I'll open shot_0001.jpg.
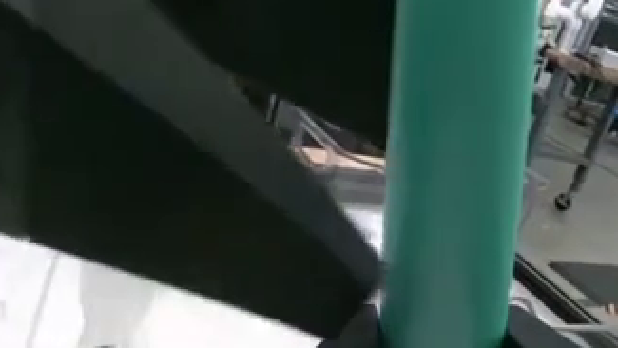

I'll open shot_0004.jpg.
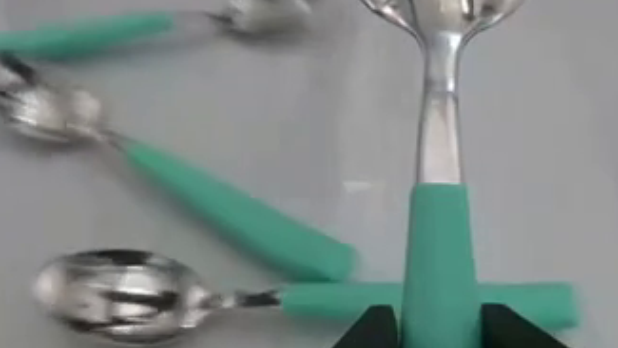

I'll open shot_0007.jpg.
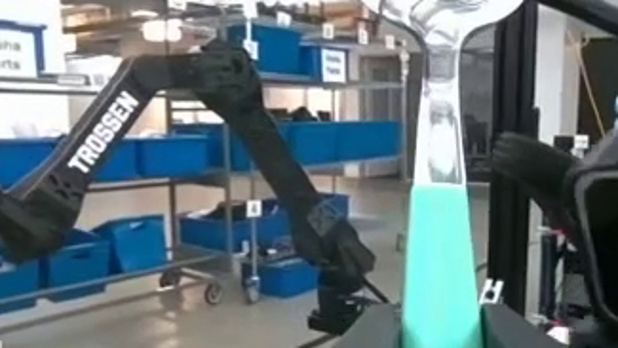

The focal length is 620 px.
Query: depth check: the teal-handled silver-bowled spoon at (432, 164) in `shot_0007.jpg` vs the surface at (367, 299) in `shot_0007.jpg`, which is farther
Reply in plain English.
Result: Of the teal-handled silver-bowled spoon at (432, 164) in `shot_0007.jpg` and the surface at (367, 299) in `shot_0007.jpg`, the one sitting further away is the surface at (367, 299) in `shot_0007.jpg`.
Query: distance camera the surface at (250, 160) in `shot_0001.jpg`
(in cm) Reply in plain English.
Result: Relative to the camera, the surface at (250, 160) in `shot_0001.jpg` sits at a depth of 5.7 cm.
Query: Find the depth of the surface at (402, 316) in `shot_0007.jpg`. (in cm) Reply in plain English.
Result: From where the picture was taken, the surface at (402, 316) in `shot_0007.jpg` is about 9.5 cm away.
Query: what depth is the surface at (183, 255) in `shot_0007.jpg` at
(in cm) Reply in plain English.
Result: From the lens, the surface at (183, 255) in `shot_0007.jpg` is about 420.1 cm away.
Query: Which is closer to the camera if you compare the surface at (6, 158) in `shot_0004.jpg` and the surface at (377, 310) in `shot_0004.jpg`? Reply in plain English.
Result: When the surface at (6, 158) in `shot_0004.jpg` and the surface at (377, 310) in `shot_0004.jpg` are compared by distance to the camera, the closer is the surface at (377, 310) in `shot_0004.jpg`.
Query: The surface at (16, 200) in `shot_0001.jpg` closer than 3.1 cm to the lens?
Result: No
